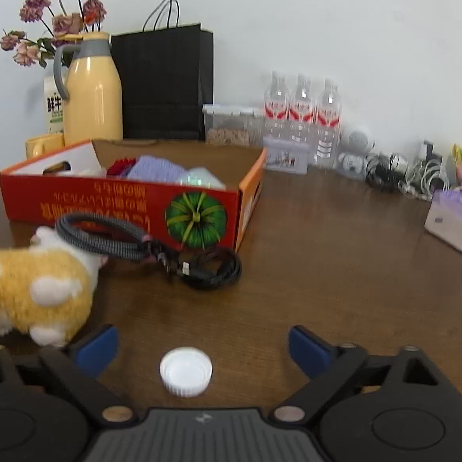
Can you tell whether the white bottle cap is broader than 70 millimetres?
no
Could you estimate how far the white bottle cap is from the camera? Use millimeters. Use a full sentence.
By my estimate, the white bottle cap is 162 millimetres from the camera.
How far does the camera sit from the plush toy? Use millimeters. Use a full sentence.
Relative to the camera, the plush toy sits at a depth of 147 millimetres.
